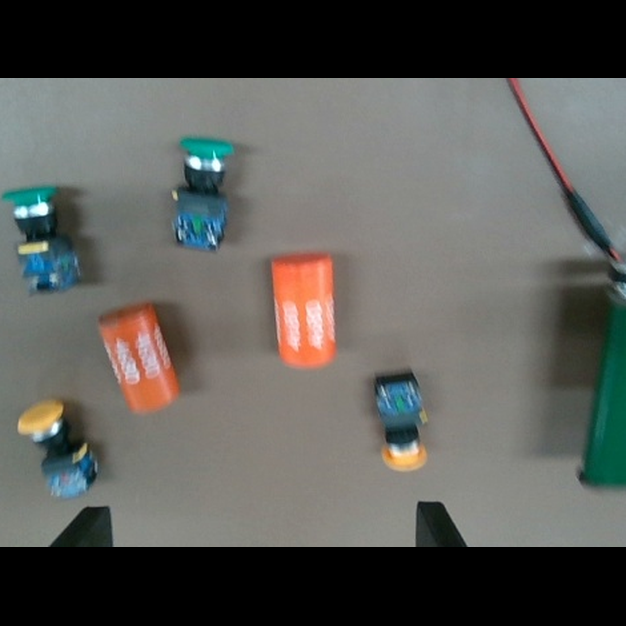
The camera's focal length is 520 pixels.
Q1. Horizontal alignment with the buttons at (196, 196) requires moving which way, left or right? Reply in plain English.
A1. In the photo, the buttons at (196, 196) is found to the left of the gripper.

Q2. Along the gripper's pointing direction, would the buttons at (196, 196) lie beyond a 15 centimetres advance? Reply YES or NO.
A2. YES.

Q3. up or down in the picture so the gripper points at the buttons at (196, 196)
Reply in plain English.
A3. In my own camera frame, to point at the buttons at (196, 196) I have to go up.

